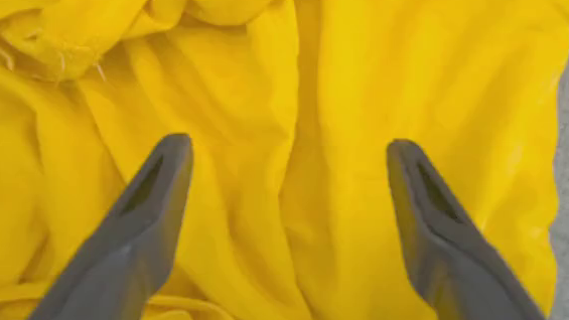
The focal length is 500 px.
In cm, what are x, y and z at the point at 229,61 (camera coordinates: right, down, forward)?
(-1.9, -3.3, 16.4)

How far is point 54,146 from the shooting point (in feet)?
0.542

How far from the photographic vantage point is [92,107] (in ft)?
0.555

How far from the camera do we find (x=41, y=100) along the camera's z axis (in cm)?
16.7

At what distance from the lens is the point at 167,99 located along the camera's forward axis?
0.168 metres

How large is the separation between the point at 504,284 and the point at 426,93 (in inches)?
3.73

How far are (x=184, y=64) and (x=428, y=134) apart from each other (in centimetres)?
8.5

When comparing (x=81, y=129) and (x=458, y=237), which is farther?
(x=81, y=129)

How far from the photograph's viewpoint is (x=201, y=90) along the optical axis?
166 millimetres

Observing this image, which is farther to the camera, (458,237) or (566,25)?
(566,25)

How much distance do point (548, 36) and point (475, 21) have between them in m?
0.023

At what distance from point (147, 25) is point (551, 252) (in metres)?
0.146

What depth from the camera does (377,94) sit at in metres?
0.164

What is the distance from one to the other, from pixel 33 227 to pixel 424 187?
0.452 ft

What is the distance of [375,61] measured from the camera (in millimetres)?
165

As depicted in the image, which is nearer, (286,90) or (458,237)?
(458,237)

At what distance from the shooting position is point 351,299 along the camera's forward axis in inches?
6.36

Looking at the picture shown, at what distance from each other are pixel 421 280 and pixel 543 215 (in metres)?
0.087

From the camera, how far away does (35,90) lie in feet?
0.551

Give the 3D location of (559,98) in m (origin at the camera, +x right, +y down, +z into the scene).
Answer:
(0.090, -0.020, 0.161)

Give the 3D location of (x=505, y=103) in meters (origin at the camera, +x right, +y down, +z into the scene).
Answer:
(0.069, -0.018, 0.155)
